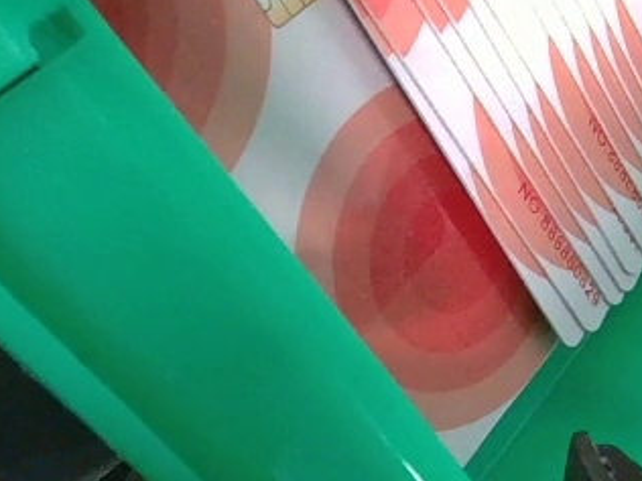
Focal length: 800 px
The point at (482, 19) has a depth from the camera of 11.9 cm.
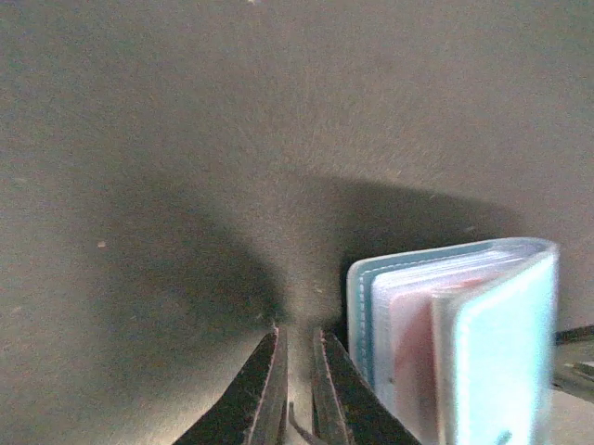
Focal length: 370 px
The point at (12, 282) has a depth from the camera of 8.6 cm.
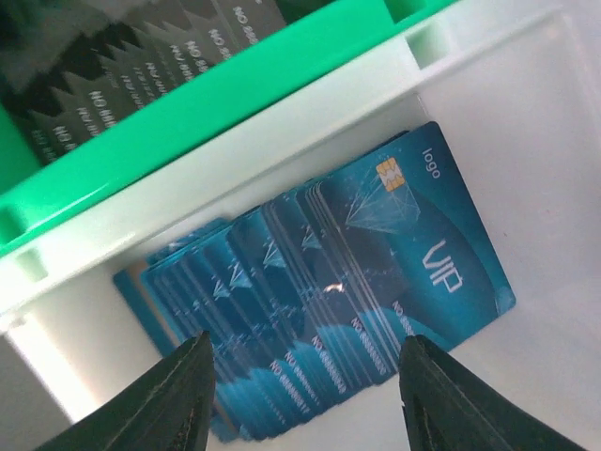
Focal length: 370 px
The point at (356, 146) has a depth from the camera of 14.9 cm.
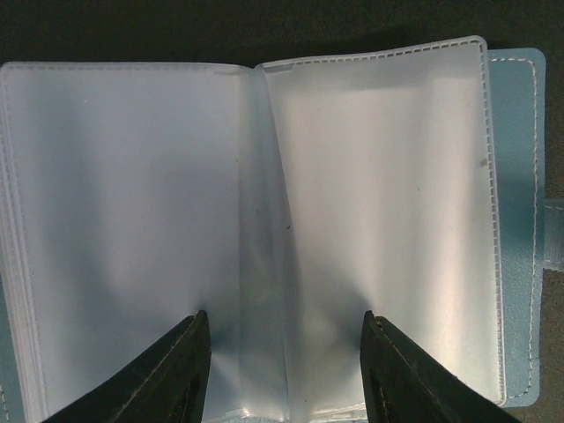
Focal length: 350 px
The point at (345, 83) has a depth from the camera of 8.8 cm.
